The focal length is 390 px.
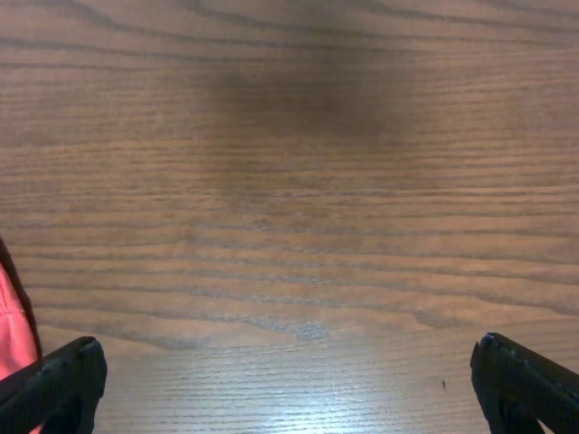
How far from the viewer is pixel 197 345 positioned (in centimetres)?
25.4

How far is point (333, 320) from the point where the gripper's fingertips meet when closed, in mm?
168

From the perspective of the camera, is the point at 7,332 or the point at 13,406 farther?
the point at 7,332

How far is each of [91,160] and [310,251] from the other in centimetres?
16.1

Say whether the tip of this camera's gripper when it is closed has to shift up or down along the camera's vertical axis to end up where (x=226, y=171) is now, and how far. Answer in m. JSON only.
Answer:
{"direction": "up", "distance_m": 0.064}

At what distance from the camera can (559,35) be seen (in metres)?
0.277

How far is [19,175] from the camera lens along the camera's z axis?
264 mm

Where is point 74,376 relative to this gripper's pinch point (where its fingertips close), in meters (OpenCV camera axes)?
(-0.045, 0.000, -0.013)

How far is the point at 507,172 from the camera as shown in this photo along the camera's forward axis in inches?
10.51

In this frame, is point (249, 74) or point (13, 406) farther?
point (249, 74)

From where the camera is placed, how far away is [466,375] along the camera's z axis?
0.254m

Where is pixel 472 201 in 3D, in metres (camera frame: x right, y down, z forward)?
(0.124, -0.010, 0.265)

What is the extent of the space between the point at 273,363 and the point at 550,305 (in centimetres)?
18.9

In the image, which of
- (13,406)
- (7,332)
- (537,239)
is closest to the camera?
(13,406)

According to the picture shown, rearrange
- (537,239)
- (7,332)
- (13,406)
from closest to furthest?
(13,406), (7,332), (537,239)

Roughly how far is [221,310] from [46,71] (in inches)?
8.07

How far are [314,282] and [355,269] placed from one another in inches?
1.13

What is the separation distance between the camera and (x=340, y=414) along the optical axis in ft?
0.824

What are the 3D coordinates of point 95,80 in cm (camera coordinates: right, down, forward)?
(-13.4, -9.5, 27.0)

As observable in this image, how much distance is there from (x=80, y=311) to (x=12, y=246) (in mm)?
64

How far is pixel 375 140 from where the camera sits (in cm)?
26.8

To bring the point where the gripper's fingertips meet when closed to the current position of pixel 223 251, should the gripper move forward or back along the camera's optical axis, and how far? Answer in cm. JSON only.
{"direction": "forward", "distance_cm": 16.5}

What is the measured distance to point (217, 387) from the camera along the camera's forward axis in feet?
0.827

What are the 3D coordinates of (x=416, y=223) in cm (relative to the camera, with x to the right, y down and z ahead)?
(8.6, 0.5, 26.3)

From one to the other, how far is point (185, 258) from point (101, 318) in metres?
0.067

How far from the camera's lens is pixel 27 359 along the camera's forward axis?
9.54 inches

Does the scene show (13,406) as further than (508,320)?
No
